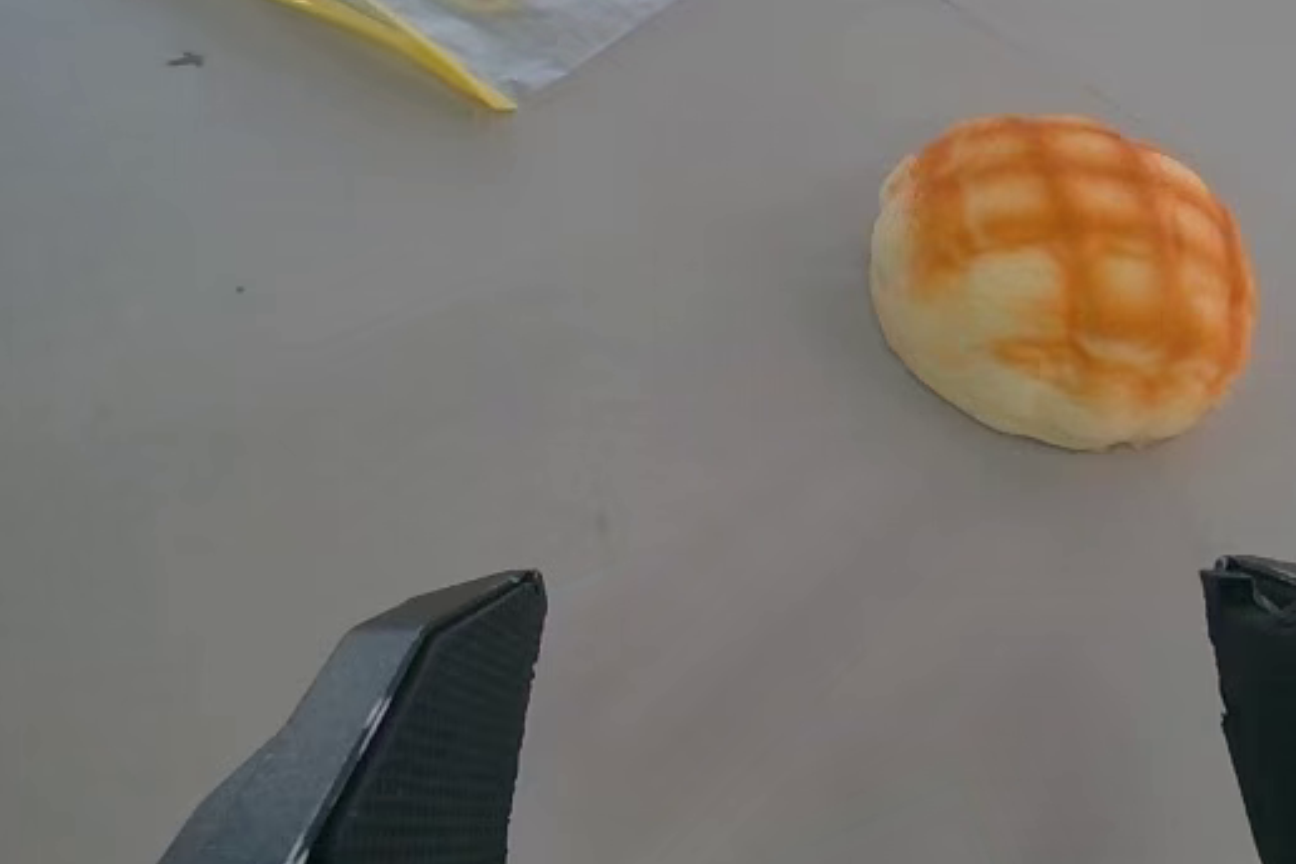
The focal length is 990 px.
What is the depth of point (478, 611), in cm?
8.4
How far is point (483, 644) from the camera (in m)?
0.084
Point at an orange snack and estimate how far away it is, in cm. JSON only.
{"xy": [1061, 280], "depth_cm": 21.5}
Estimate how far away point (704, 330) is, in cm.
23.2
